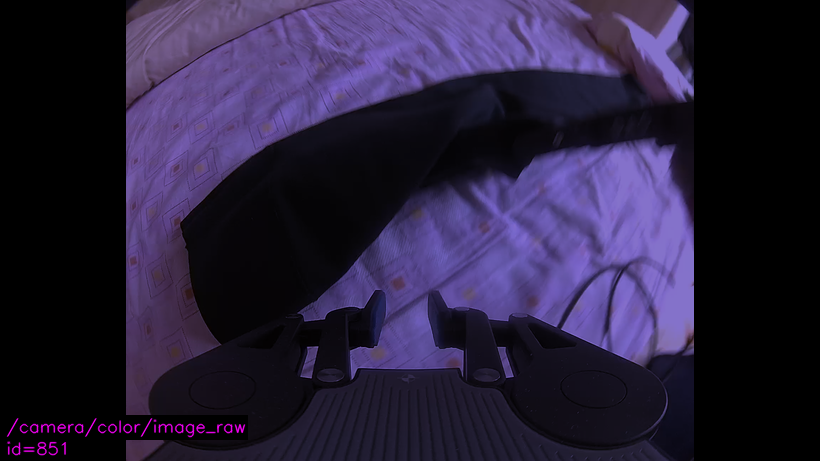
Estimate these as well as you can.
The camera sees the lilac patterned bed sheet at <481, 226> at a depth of 22.6 centimetres.
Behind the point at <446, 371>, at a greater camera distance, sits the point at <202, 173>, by 15.2 centimetres.
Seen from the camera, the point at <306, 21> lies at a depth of 33.1 centimetres.
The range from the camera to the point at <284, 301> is 17.0 centimetres.
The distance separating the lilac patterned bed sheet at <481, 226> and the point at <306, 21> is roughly 46.6 centimetres.
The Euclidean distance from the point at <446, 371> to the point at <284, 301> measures 14.7 centimetres.
